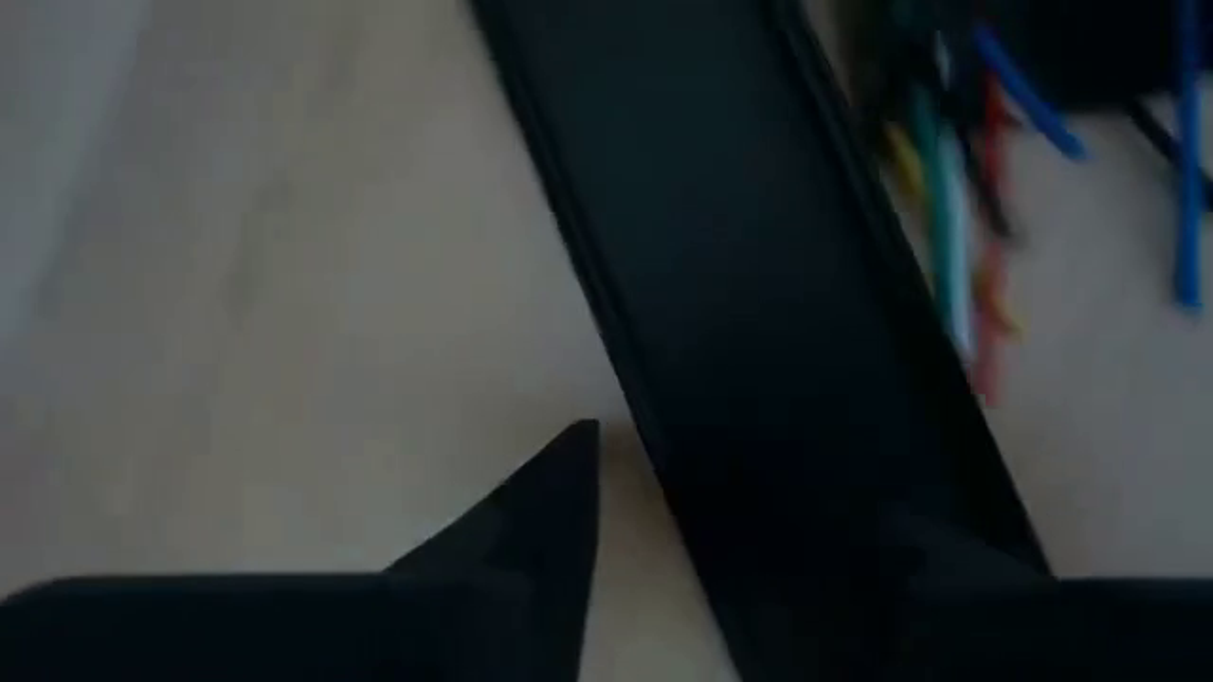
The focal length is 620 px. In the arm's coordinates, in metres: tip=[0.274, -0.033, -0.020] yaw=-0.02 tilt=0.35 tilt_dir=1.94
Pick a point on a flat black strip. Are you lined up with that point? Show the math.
Flat black strip: pixel (760, 379)
Going straight down, the gripper lands at: (671, 448)
Gap right in the picture ≈ 0.014 m
Gap up in the picture ≈ 0.014 m
Picture right, in the arm's axes = (cos(yaw), sin(yaw)) = (cos(-0.02), sin(-0.02)) = (1.000, -0.020)
Picture up, in the arm's axes = (-sin(yaw), cos(yaw)) = (0.020, 1.000)
Move = gap right · picture right + gap up · picture up = 0.014 · (1.000, -0.020) + 0.014 · (0.020, 1.000) = (0.014, 0.014) m
Target = tip + move = (0.274, -0.033) + (0.014, 0.014) = (0.288, -0.019) m
Distance to move = √(0.014² + 0.014²) = 0.01980 m
Lined up (within 0.02 m)? 0.01980 < 0.02, so yes
